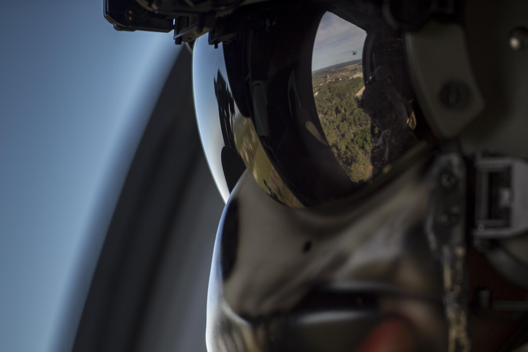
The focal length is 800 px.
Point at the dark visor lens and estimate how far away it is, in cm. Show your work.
Position in the image: (311, 100)
Endpoints: (195, 76), (425, 124)
Span in pixels = sqrt((425 - 195)^2 + (124 - 76)^2) = 235 px
Physical span: about 15.5 cm
Distance from the camera = focal length * physical span / span in pixels = 800 * 15.5 / 235 = 52.8 cm
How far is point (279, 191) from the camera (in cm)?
55.1
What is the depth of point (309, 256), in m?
0.517
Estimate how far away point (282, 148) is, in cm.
54.5
